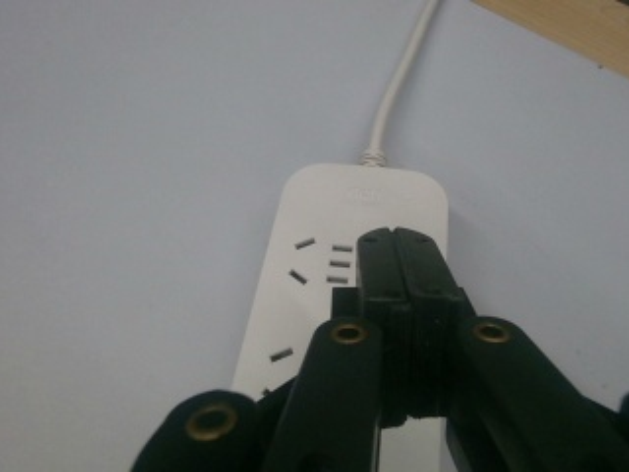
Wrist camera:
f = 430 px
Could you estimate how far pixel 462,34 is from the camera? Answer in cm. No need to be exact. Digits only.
26

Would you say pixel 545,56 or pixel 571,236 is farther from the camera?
pixel 545,56

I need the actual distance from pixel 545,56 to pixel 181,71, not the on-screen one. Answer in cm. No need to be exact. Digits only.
22

